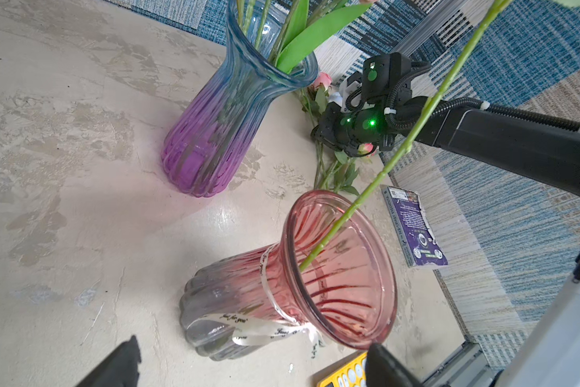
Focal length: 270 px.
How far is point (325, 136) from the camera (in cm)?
52.8
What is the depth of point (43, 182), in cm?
29.8
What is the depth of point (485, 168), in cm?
62.8
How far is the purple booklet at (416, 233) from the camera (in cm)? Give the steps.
Physical size ≈ 19.7 cm
Opposite edges: (401, 189), (429, 268)
Size in pixels = √((429 − 401)² + (268 − 189)²) = 84 px
Distance = focal length × physical size ÷ size in pixels = 270 × 19.7 ÷ 84 = 63.3 cm
